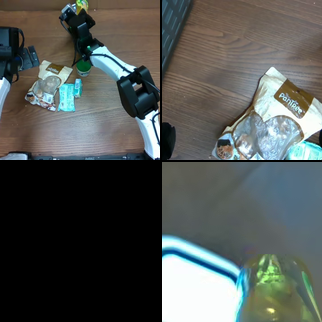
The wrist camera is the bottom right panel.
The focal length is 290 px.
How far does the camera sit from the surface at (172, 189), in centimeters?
27.0 cm

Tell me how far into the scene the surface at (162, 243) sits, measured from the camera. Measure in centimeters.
19.6 cm

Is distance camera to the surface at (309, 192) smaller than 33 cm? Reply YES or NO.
YES

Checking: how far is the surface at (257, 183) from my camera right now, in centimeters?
23.8 cm

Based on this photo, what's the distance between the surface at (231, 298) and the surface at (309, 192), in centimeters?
10.1 cm

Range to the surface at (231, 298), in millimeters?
210 mm

